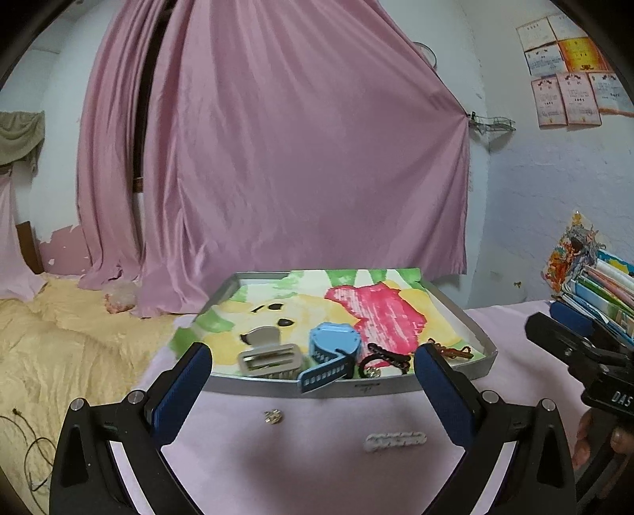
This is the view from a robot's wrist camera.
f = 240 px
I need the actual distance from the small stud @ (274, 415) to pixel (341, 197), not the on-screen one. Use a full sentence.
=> The distance separating the small stud @ (274, 415) and pixel (341, 197) is roughly 94.5 centimetres.
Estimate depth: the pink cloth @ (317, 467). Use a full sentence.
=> Measured from the camera, the pink cloth @ (317, 467) is 14.3 centimetres away.
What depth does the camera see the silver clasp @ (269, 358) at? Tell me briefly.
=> The scene depth at the silver clasp @ (269, 358) is 22.8 centimetres.
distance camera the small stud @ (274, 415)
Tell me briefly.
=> The scene depth at the small stud @ (274, 415) is 18.5 centimetres.
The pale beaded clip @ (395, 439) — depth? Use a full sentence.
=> The image puts the pale beaded clip @ (395, 439) at a depth of 16.3 centimetres.
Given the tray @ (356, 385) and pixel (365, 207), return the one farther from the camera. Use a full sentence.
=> Between the tray @ (356, 385) and pixel (365, 207), the object deeper in the scene is pixel (365, 207).
